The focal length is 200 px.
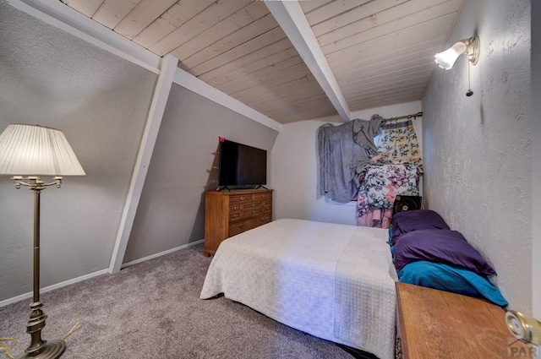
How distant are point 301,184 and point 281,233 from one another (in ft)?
6.04

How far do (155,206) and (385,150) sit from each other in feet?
10.8

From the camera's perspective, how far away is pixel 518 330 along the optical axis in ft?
1.45

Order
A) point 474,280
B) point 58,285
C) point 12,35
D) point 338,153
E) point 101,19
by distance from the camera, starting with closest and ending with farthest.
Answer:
point 474,280 → point 12,35 → point 101,19 → point 58,285 → point 338,153

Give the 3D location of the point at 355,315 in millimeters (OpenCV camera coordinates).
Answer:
(517, 828, 1189)

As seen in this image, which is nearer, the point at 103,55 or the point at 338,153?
the point at 103,55

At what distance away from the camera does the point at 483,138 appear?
100 cm

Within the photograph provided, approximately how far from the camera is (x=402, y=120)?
2.86 metres

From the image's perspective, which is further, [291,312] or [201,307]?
[201,307]

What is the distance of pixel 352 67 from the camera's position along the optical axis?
6.39ft

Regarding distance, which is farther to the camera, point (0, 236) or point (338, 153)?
point (338, 153)

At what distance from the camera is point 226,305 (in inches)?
65.1

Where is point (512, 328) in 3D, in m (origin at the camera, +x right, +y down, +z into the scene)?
(0.57, 0.35, 0.46)

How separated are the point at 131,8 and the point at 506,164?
2216 millimetres

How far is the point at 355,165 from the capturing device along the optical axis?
10.0 ft

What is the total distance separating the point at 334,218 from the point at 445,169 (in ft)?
6.31

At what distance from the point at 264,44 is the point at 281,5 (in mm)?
602

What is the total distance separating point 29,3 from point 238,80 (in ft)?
4.96

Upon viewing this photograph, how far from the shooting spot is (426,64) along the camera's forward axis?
1.91 m

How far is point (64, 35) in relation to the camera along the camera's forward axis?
129 centimetres

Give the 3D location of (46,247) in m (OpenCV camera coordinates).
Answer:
(-1.97, 0.59, 1.71)

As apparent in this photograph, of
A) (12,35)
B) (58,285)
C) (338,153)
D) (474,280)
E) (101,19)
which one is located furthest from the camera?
(338,153)

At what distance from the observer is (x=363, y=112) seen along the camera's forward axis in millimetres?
3141
